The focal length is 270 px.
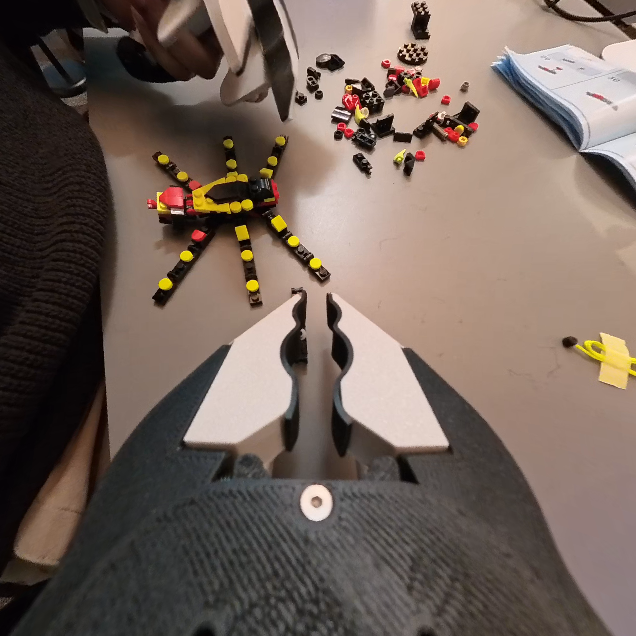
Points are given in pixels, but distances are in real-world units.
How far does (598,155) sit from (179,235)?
0.366m

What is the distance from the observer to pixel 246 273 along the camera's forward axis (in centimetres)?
18.5

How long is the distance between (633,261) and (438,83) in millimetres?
230

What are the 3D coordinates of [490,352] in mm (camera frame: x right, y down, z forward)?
(112, 23, 174)

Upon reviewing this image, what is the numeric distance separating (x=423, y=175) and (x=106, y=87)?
30.9 centimetres

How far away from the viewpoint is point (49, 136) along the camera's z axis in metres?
0.184

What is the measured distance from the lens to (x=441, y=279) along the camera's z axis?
0.192 m

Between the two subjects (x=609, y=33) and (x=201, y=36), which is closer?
(x=201, y=36)

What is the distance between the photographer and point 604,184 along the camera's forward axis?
0.227 metres

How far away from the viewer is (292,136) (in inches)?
9.37

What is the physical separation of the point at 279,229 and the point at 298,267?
30 mm

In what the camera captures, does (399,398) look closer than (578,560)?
Yes

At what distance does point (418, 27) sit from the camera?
29.4cm

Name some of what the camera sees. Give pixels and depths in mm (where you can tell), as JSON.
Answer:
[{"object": "taped neon cord", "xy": [613, 357]}, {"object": "open instruction booklet", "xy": [579, 99], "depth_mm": 240}, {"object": "grey table", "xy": [448, 258], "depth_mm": 198}]

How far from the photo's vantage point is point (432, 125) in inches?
9.33

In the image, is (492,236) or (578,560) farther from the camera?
(492,236)

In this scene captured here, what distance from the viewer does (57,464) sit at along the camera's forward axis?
155 millimetres

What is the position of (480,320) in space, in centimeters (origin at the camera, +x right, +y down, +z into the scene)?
(11.0, 0.2, 18.1)
